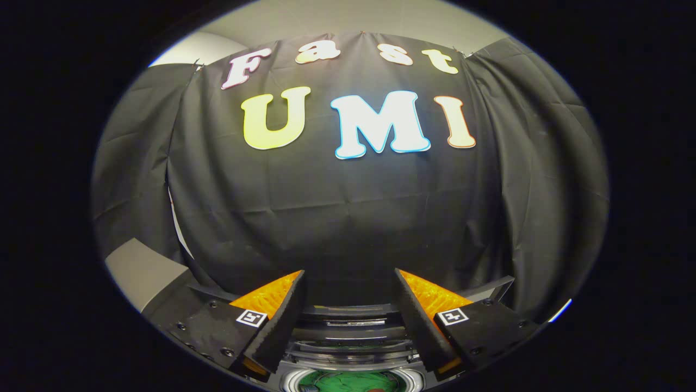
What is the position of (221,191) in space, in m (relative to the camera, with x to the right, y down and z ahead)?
(-0.575, -0.042, 0.606)

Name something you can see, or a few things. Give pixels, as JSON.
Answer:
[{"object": "washing machine", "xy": [348, 348]}]

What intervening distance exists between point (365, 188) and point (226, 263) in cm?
80.6

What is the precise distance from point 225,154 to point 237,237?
430 mm

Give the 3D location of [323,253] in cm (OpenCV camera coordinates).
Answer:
(-12.1, 25.3, 67.7)

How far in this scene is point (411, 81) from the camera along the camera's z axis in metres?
0.578

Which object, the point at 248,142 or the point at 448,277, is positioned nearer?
the point at 248,142

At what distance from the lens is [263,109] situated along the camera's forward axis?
23.28 inches

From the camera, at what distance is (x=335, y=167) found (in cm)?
63.4

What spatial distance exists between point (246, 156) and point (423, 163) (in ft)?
2.357

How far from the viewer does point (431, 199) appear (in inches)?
25.24

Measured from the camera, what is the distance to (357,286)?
70.3cm

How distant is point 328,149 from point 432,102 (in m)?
0.523

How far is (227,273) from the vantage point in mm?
662

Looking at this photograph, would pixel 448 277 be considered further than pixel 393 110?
Yes

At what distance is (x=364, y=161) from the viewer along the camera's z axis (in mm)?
625

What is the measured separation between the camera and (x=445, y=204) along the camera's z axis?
0.647 m
